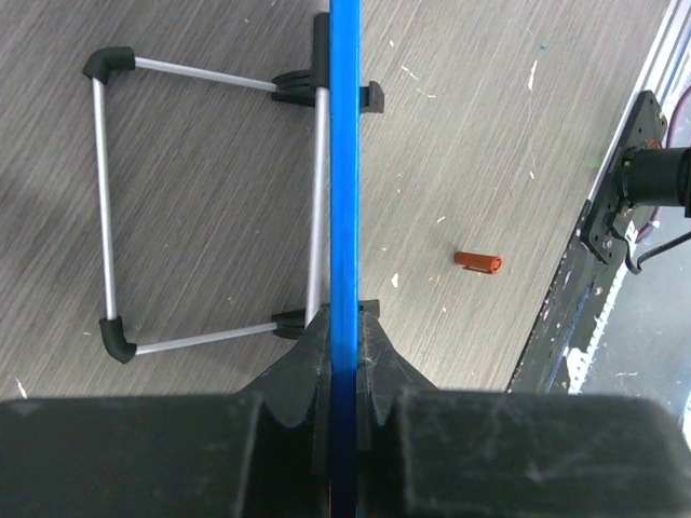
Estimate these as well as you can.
Question: Camera-to-point (564, 307) range?
Answer: Around 19.5 inches.

Question: Next, the distance between point (564, 307) and point (310, 29).
Answer: Roughly 15.0 inches.

Question: In terms of distance to the camera, which is greater: point (310, 29) or point (505, 362)?
Answer: The more distant is point (505, 362).

Question: Need to know the nearer one: point (202, 305) or point (385, 21).
Answer: I'd say point (202, 305).

Question: Point (285, 335) vs point (644, 186): is the first one farther from the camera? Write 1 for yes and 0 for no.
Answer: 0

Question: Straight-line distance, point (644, 186) to point (505, 362)?
Answer: Approximately 9.7 inches.

